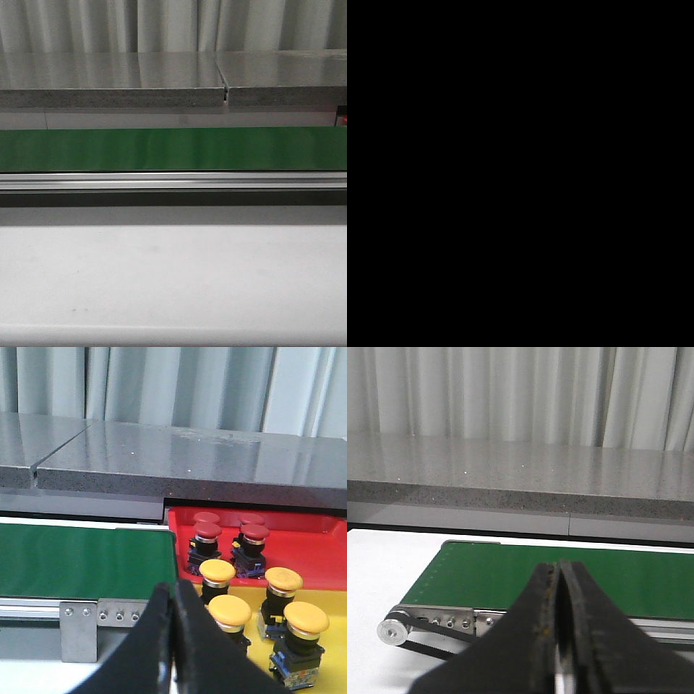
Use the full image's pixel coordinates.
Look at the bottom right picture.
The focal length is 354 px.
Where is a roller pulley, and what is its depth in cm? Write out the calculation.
Position in the image: (392, 630)
Edges: (378, 625), (406, 639)
Size in pixels = √((406 − 378)² + (639 − 625)²) = 31 px
Physical size ≈ 2.8 cm
Distance = focal length × physical size ÷ size in pixels = 354 × 2.8 ÷ 31 = 32.0 cm
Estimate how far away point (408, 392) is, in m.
1.10
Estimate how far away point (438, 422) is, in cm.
113.9
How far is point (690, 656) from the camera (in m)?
0.39
